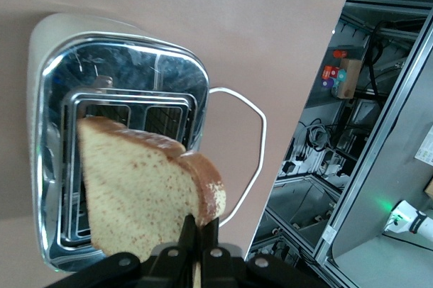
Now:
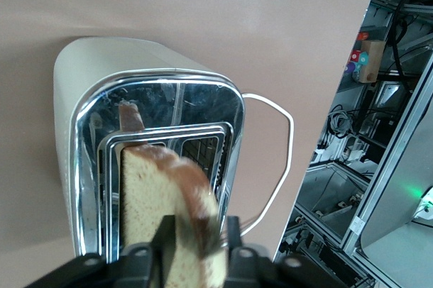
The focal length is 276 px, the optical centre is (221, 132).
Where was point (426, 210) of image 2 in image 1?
[395, 223]
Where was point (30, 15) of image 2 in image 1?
out of view
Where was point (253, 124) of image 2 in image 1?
[226, 119]
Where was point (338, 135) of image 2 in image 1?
[316, 148]
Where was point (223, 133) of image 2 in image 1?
[187, 106]
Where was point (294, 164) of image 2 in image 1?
[267, 164]
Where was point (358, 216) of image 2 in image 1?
[331, 225]
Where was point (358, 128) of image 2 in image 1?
[336, 143]
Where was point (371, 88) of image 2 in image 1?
[349, 105]
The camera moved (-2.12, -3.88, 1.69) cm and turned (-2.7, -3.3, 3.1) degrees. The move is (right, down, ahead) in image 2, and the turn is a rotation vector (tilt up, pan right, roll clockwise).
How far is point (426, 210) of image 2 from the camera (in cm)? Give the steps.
In image 1: (395, 223)
Lens distortion: small
With the camera's turn undone = (395, 223) rotated by (2.7, 3.3, -3.1) degrees = (420, 202)
Disparity in y = 202 − 210 = -8 px, too small to triangulate
Estimated depth ≈ 159.1 cm
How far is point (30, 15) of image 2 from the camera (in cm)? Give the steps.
In image 1: out of view, so can't triangulate
Estimated depth ≈ 28.5 cm
